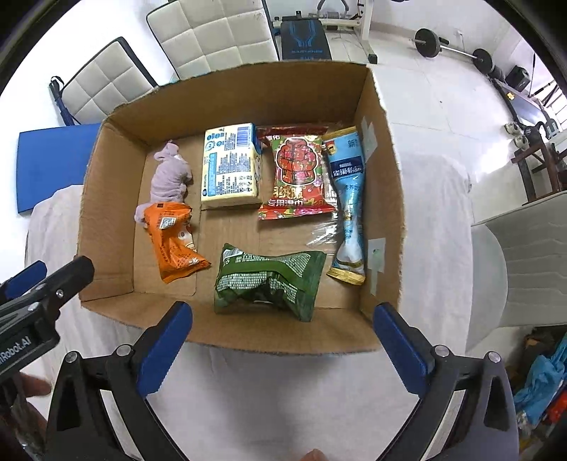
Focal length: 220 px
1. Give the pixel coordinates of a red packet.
x=299, y=174
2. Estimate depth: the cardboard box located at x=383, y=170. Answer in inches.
That's 6.3 inches.
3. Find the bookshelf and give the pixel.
I don't see a bookshelf.
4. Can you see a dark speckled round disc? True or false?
false
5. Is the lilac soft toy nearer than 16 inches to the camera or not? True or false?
true
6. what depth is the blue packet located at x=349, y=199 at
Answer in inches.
It's roughly 8.0 inches from the lens.
